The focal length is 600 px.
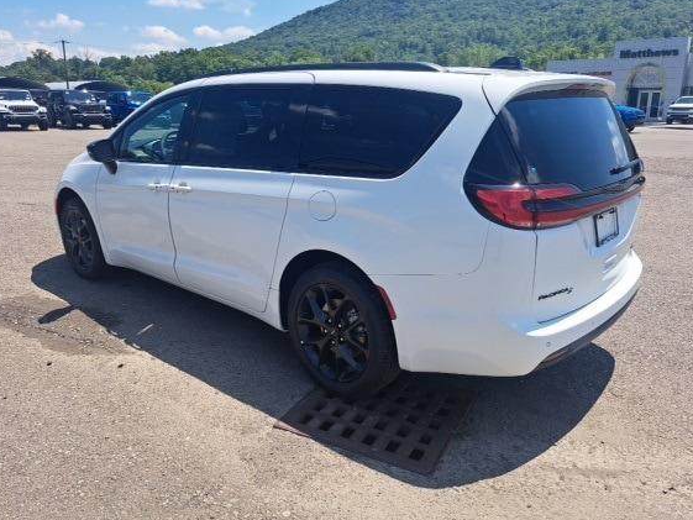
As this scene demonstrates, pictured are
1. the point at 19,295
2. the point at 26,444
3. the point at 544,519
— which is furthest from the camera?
the point at 19,295

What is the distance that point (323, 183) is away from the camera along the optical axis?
11.5 ft

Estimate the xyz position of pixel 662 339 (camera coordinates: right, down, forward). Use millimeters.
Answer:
(2329, 582, 4484)

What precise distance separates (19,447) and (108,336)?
142 centimetres

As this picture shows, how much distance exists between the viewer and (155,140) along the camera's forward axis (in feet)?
15.7

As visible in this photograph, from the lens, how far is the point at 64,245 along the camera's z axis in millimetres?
5897

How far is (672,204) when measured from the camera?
9.86 m

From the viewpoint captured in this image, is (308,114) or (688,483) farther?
(308,114)

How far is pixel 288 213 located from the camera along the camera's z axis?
3635 millimetres

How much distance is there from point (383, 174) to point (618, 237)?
57.5 inches

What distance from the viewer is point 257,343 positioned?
4439mm

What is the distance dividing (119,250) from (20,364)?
1356mm

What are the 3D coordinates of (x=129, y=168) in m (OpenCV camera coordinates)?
(-1.77, -0.74, 4.88)

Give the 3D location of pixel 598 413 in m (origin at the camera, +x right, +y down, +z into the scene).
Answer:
(1.46, 0.89, 3.54)

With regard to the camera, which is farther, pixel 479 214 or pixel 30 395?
pixel 30 395

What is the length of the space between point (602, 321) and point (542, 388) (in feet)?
2.19

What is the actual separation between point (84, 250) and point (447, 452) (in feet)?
13.2

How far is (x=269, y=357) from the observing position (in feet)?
13.8

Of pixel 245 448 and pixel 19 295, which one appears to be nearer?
pixel 245 448

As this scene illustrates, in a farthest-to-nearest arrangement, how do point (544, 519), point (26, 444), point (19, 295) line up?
point (19, 295)
point (26, 444)
point (544, 519)

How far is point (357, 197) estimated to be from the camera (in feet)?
10.9

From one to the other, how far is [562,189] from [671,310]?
2.67 meters

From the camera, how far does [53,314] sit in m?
4.89
